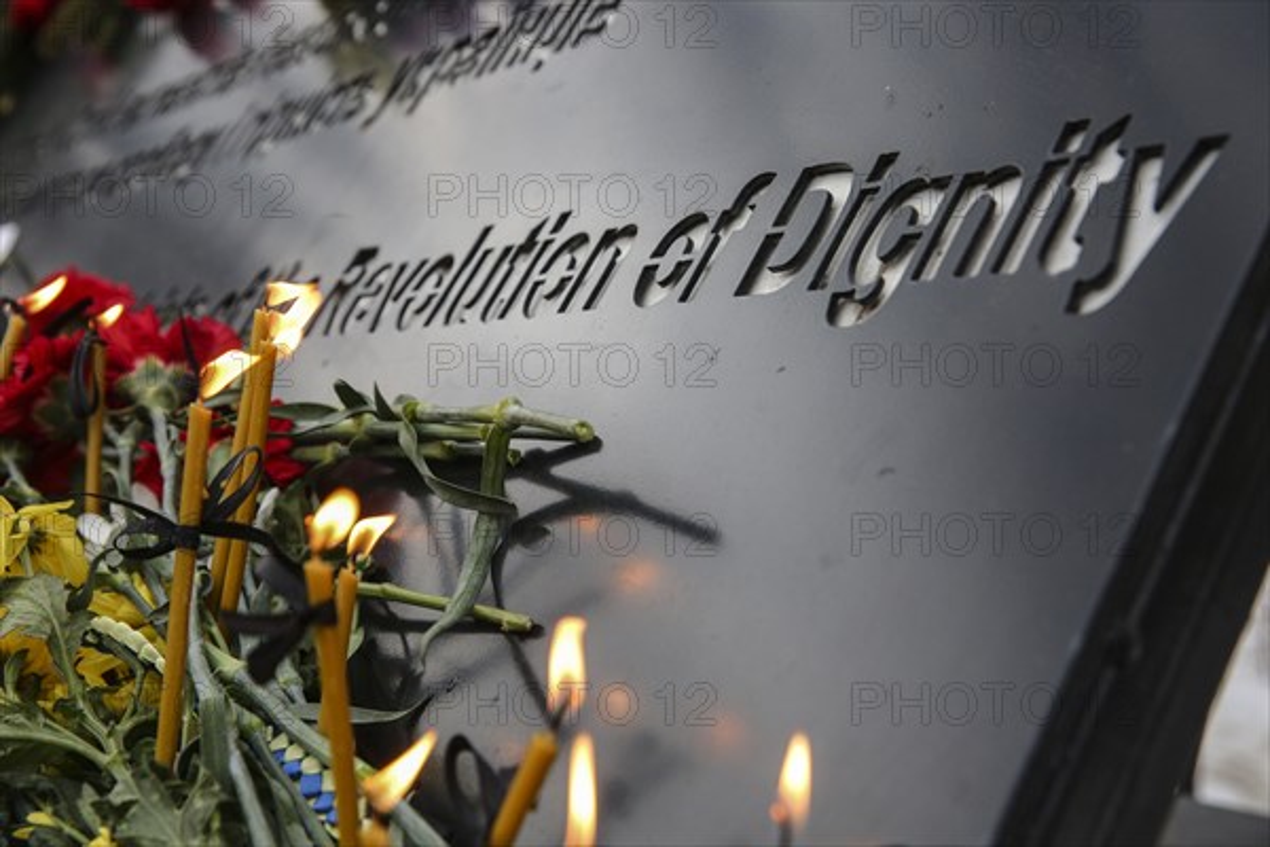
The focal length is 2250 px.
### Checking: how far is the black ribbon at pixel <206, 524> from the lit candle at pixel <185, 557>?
1.9 centimetres.

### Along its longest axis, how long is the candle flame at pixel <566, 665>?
3.0 centimetres.

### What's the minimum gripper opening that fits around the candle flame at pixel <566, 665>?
1.2 centimetres.

